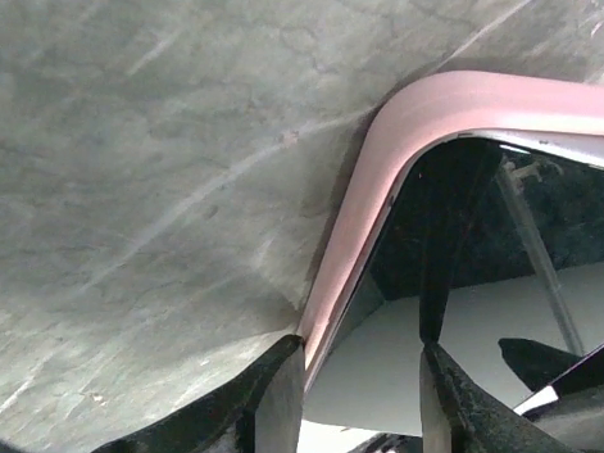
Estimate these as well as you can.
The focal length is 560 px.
lateral correction for the pink phone case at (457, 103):
2 centimeters to the right
distance camera to the pink phone case:
9 centimeters
